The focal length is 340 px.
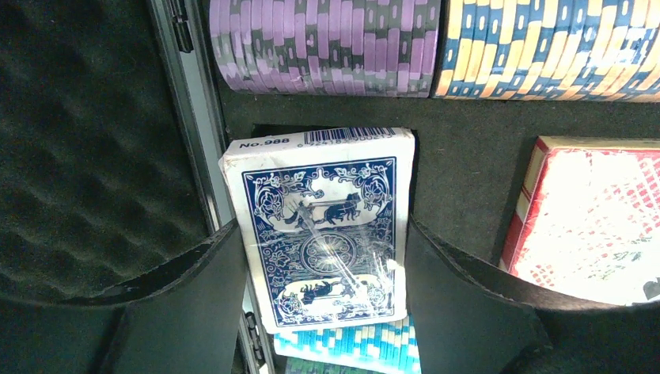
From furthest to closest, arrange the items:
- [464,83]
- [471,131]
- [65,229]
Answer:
[65,229]
[471,131]
[464,83]

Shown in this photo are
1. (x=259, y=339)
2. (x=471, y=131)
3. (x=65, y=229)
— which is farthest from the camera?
(x=259, y=339)

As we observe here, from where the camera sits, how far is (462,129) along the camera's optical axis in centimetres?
12.2

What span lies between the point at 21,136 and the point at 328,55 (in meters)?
0.119

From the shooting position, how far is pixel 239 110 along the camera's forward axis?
13.5cm

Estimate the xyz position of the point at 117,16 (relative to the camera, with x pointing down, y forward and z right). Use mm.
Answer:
(-61, 121, -76)

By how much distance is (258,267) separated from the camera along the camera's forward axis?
0.458ft

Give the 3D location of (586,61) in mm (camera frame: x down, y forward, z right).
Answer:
(-34, 90, 69)

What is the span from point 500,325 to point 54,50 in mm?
159

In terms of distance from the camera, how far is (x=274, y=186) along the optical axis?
12.2 centimetres

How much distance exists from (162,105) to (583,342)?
152 mm

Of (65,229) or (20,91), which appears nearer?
(20,91)

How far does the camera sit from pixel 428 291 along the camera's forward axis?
4.19 inches

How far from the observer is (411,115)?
12.3cm

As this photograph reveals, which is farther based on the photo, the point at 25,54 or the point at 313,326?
the point at 313,326

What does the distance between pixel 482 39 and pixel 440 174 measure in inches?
2.14

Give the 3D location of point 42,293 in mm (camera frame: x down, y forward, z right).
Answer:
(49, 157, -134)

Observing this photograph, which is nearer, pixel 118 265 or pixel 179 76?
pixel 179 76

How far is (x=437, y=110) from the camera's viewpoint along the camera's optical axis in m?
0.120

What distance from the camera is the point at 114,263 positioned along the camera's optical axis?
166 millimetres

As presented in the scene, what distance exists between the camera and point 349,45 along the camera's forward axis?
9.9cm

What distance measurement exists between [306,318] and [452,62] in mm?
121
